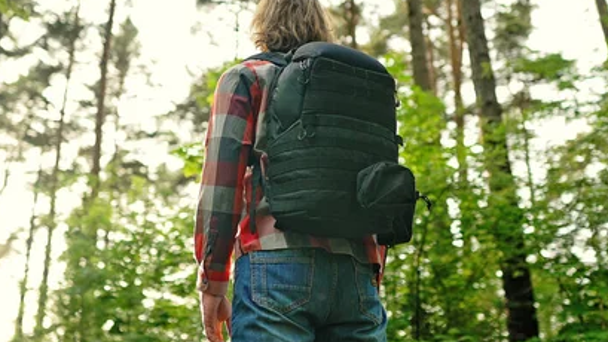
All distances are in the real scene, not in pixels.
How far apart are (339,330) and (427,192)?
4186mm

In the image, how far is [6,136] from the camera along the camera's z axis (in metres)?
22.7

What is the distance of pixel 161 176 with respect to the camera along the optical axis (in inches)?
738

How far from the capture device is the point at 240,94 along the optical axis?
205 cm

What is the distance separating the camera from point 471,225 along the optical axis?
6.22 metres

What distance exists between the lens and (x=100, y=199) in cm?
901

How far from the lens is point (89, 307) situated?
7.67 m

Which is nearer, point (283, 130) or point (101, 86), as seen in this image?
point (283, 130)

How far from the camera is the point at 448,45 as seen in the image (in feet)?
56.5

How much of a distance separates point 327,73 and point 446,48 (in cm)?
1609

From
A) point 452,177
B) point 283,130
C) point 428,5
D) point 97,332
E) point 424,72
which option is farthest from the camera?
point 428,5

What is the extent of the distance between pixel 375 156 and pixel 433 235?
443 cm

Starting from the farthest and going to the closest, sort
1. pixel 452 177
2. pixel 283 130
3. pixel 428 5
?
pixel 428 5, pixel 452 177, pixel 283 130

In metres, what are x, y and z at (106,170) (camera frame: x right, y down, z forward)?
(-2.85, -0.01, 10.03)

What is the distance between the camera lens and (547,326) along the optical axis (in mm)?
8107

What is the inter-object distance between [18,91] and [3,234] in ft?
23.4

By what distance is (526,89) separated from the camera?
14179mm

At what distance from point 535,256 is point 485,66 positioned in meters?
2.30

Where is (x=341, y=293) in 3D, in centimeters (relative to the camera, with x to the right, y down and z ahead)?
(10, 34, 196)

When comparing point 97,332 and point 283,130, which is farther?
point 97,332

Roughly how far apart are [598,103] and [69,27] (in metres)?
14.4

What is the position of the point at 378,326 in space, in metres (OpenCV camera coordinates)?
(0.21, 0.45, 2.06)

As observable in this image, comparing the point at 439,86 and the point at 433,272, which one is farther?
the point at 439,86
